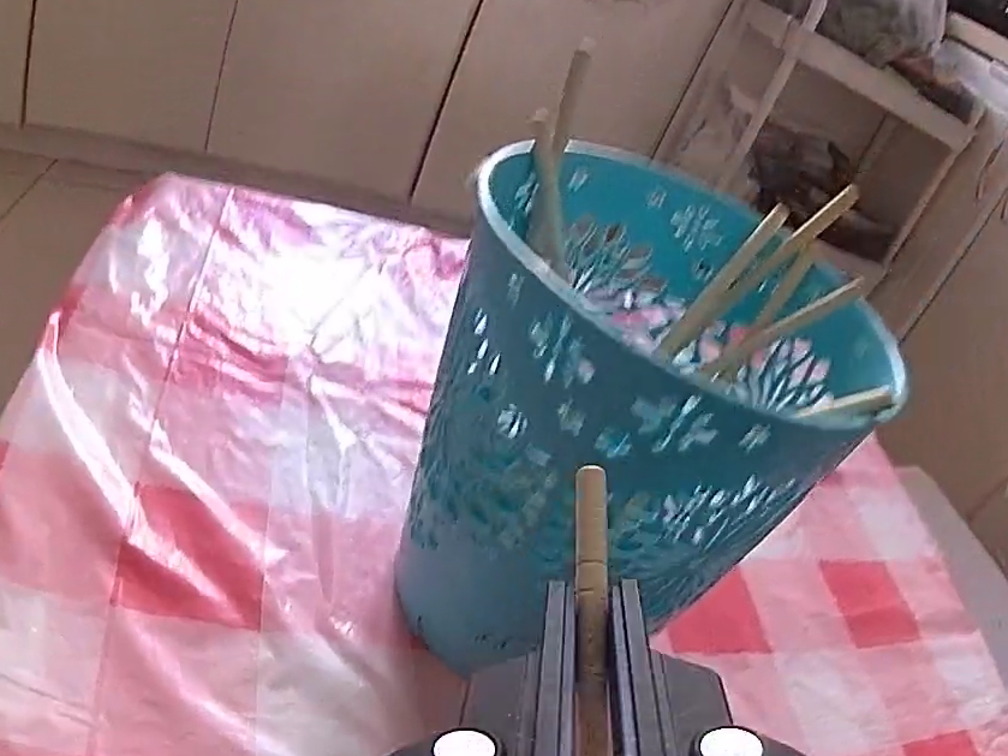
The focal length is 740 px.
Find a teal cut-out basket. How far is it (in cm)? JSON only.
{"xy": [645, 417], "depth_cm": 15.9}
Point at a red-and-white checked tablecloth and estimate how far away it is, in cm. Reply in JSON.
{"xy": [129, 597], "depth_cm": 21.1}
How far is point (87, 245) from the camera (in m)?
0.916
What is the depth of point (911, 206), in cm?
109.5
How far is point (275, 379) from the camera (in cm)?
31.4
